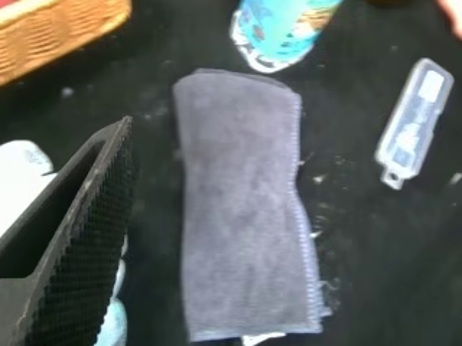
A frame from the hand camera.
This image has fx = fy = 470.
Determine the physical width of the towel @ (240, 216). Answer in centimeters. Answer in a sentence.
The towel @ (240, 216) measures 7.9 centimeters across.
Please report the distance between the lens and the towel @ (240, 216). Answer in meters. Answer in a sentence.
The camera is separated from the towel @ (240, 216) by 0.301 meters.
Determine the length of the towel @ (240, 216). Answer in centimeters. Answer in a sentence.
The object referred to as the towel @ (240, 216) is roughly 17.6 centimeters long.
